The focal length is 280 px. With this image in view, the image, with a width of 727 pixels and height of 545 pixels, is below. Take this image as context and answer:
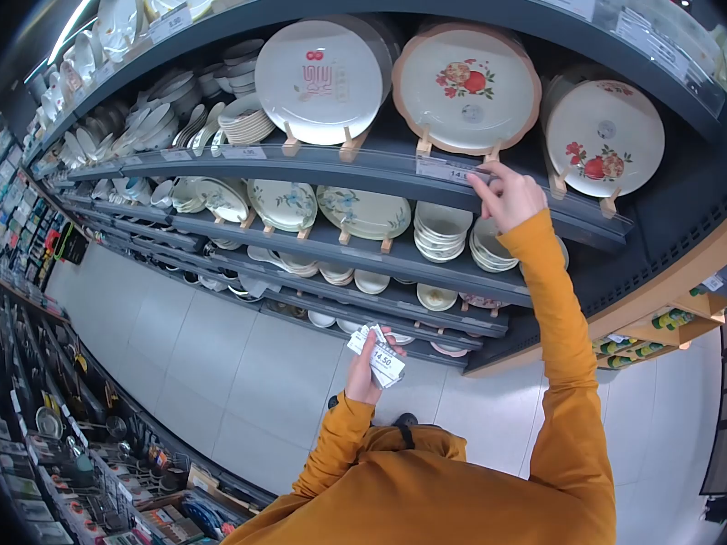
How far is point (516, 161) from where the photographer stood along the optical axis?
16.32 inches

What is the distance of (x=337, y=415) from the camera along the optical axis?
1.303ft

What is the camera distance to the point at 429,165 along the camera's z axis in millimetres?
352

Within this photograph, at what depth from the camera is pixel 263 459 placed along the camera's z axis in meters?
1.310

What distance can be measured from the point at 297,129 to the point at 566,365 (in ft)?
1.781

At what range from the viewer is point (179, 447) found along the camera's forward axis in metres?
1.270

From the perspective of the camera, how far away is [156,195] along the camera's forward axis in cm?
79.5

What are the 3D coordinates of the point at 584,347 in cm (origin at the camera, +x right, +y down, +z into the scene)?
(28.9, 9.7, 27.2)

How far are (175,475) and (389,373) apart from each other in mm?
1715

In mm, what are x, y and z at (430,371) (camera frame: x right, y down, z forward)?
(364, 544, 1437)

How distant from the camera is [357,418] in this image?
0.391 metres

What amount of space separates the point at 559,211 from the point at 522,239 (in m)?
0.134

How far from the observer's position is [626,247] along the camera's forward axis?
300 millimetres

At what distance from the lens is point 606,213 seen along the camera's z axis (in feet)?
1.041

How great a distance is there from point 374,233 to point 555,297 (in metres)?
0.452

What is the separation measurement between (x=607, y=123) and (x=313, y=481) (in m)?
0.721

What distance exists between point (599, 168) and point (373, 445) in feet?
2.211

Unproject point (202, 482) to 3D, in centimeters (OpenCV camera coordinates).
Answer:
(-95.5, 120.0, 107.5)
